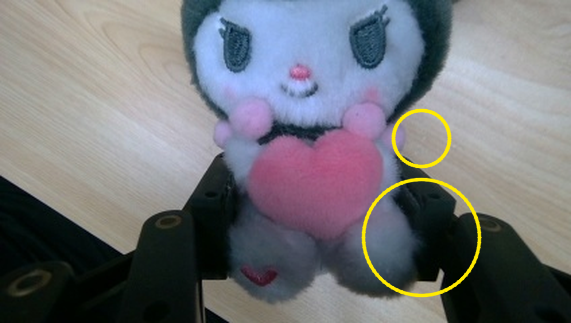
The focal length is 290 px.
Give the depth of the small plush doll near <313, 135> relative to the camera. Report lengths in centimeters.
6.7 cm

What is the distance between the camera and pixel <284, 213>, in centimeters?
6.4 cm

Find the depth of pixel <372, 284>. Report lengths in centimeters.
6.4 cm

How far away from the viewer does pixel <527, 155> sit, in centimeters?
18.8 cm

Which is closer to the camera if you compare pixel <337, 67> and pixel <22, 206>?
pixel <337, 67>

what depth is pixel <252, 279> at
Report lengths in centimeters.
6.9 cm

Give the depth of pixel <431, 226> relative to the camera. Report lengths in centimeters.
7.1 cm

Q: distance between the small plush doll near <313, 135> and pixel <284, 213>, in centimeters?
1.9 cm

